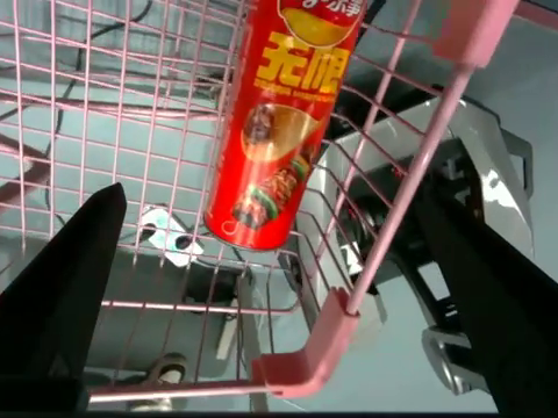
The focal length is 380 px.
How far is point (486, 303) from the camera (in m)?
0.089
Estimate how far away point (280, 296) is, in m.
1.185
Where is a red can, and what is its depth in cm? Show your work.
Location: (274, 128)
Opposite edges: (233, 101), (325, 130)
Size in pixels = √((325 - 233)² + (130 - 101)²) = 96 px
True size ≈ 6.0 cm
Depth = focal length × true size / size in pixels = 380 × 6.0 / 96 = 23.8 cm
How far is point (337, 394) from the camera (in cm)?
140.3
